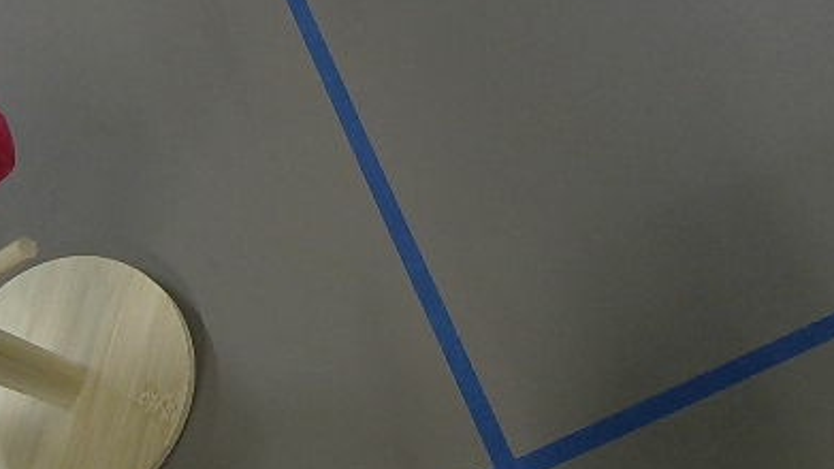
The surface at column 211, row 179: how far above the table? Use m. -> 0.000 m
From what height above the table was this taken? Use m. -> 0.463 m
